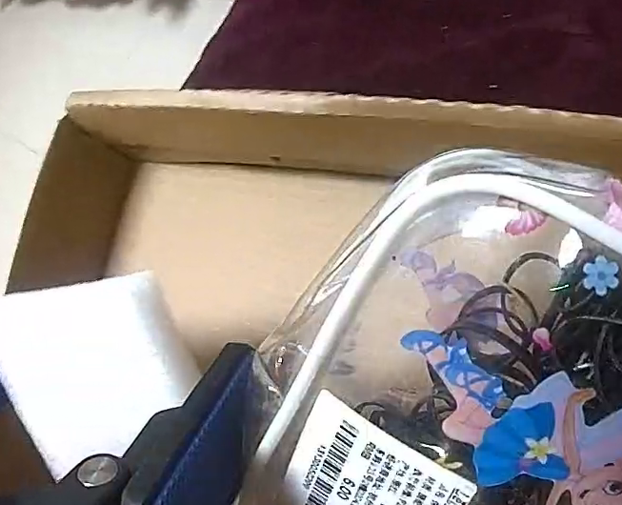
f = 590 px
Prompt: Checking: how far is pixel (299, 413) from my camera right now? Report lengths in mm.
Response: 93

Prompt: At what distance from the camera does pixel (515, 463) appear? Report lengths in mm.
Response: 79

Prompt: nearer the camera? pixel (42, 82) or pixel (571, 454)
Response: pixel (571, 454)

